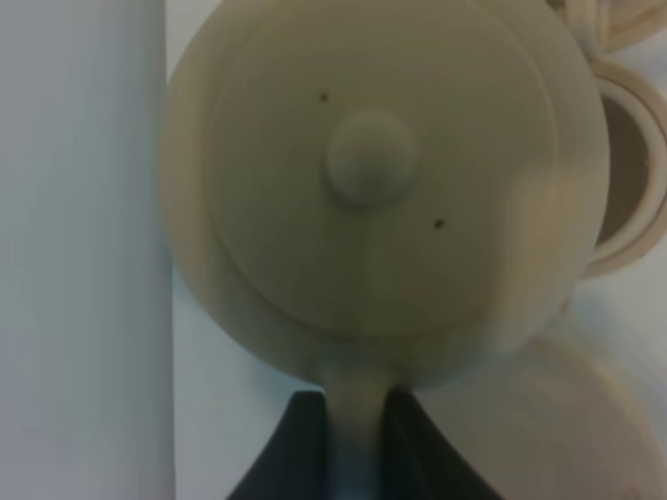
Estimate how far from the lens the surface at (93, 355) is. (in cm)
about 30.9 cm
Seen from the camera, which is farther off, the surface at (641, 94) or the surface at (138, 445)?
the surface at (138, 445)
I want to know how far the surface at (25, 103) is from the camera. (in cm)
about 30.0 cm
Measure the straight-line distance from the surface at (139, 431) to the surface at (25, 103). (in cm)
about 16.5 cm
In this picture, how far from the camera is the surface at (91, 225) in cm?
about 29.9 cm
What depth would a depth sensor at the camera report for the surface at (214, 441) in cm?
about 30.1 cm
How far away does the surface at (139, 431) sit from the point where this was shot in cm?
about 30.8 cm
